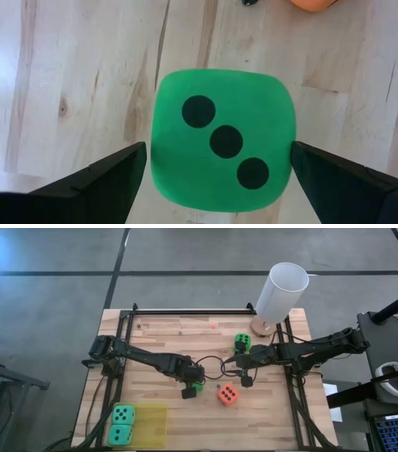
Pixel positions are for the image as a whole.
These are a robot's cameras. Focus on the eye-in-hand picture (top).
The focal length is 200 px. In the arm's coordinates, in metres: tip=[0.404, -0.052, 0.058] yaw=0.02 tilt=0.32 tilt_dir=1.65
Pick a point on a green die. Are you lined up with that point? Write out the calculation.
Green die: at (222, 147)
Going straight down, the gripper lands at: (219, 149)
Error right in the image ≈ 0.002 m
Error up in the image ≈ 0.002 m
Image right, in the arm's axes = (cos(yaw), sin(yaw)) = (cos(0.02), sin(0.02)) = (1.000, 0.020)
Image up, in the arm's axes = (-sin(yaw), cos(yaw)) = (-0.020, 1.000)
Move = error right · image right + error up · image up = 0.002 · (1.000, 0.020) + 0.002 · (-0.020, 1.000) = (0.002, 0.002) m
Goal = tip + move = (0.404, -0.052) + (0.002, 0.002) = (0.406, -0.050) m
Length of the move = √(0.002² + 0.002²) = 0.003 m
Lined up (within 0.02 m)? 0.003 < 0.02, so yes
